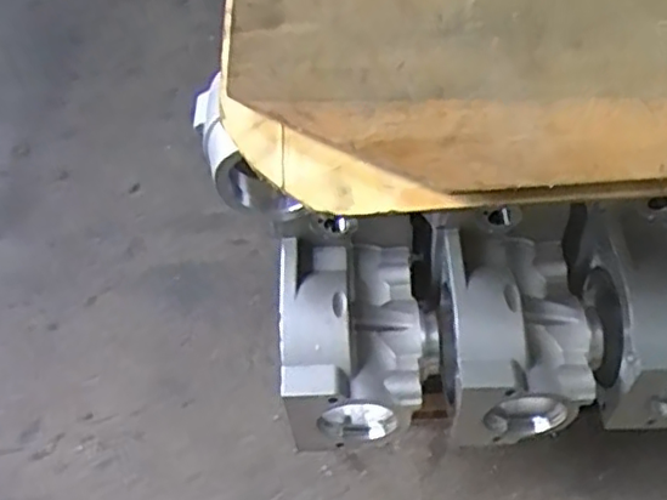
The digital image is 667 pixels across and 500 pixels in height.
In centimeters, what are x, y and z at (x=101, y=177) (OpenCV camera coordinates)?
(-36.1, -11.2, 119.4)

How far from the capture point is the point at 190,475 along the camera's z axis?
3.107 feet

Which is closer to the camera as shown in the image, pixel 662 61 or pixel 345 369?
pixel 662 61

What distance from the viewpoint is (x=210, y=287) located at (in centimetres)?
110.1

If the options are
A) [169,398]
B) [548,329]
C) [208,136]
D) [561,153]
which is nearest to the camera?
[561,153]

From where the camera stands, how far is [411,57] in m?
0.610

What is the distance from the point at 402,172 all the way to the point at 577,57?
0.187 metres

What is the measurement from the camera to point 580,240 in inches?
30.14

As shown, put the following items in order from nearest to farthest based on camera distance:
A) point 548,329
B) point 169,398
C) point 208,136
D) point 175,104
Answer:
point 208,136
point 548,329
point 169,398
point 175,104

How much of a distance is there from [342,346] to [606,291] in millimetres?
305

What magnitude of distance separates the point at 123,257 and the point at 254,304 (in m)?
0.235

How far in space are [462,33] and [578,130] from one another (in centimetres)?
13.3

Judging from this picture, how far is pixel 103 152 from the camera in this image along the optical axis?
1.192 meters

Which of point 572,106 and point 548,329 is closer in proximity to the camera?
point 572,106

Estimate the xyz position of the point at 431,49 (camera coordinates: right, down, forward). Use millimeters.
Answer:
(80, -163, 616)

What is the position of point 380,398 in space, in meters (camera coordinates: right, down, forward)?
(0.043, 0.136, 0.693)

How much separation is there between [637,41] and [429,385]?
478 mm

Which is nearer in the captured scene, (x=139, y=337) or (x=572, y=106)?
(x=572, y=106)

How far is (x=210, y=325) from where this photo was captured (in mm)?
1043

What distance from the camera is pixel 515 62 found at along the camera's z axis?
1.999ft

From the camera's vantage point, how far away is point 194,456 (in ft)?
3.147

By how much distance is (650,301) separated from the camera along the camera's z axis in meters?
0.689

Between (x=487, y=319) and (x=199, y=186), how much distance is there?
61.0cm
